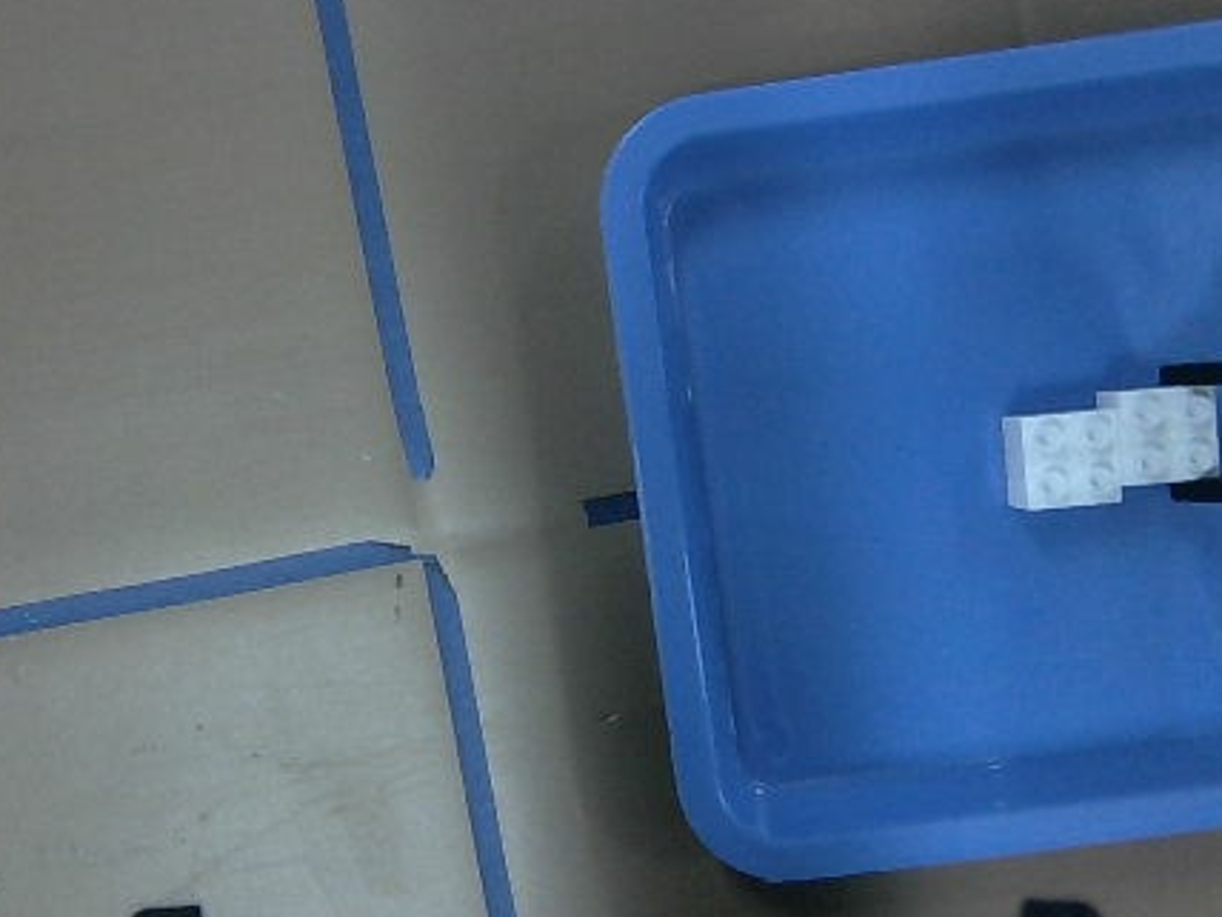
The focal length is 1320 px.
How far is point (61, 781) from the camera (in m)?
0.48
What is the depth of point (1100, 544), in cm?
46.9
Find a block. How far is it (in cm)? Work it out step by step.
Position in the image: (1057, 452)
Endpoints: (1005, 464), (1116, 456)
Apparent size = √((1116 - 1005)² + (464 - 456)²) = 111 px
Real size ≈ 3.6 cm
Depth = focal length × real size / apparent size = 1320 × 3.6 / 111 = 42.8 cm
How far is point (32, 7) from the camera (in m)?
0.47
